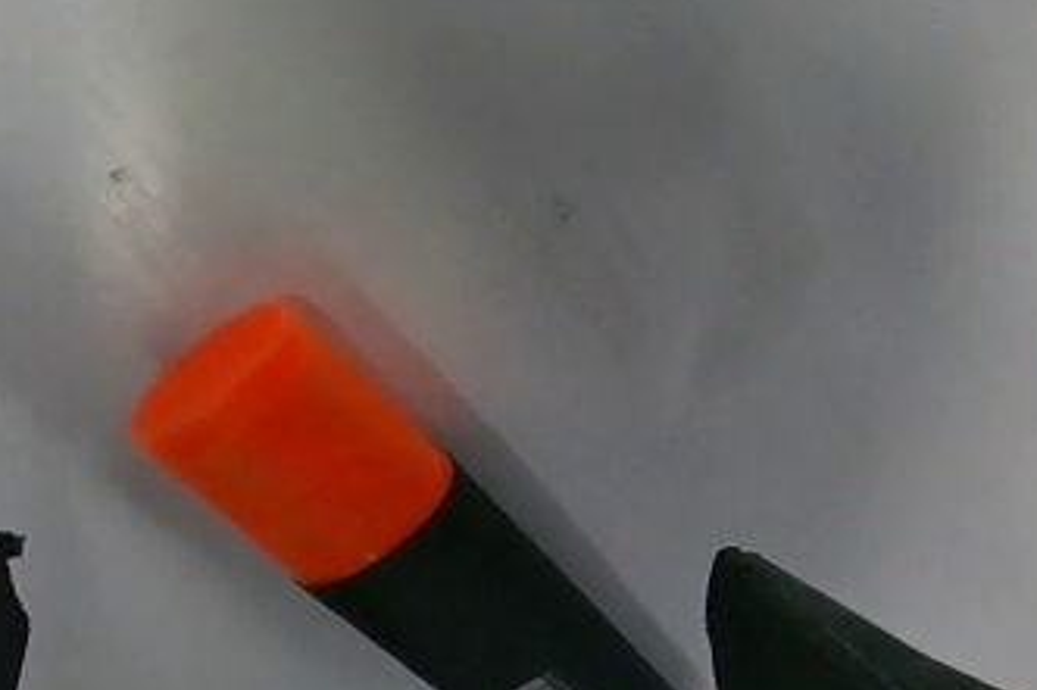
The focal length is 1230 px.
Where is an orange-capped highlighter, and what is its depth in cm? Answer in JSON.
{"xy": [267, 419], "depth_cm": 14.4}
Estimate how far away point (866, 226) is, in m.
0.149
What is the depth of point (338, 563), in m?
0.156
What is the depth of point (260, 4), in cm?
13.0
